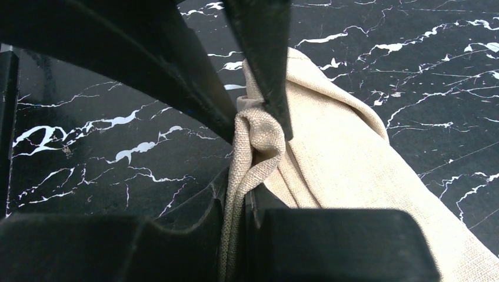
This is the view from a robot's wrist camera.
Q: Looking at this frame, should the TCP go left to align with the cloth at pixel (336, 168)?
A: No.
Q: tcp to the cloth at pixel (336, 168) along the approach axis, how far
A: 1.3 cm.
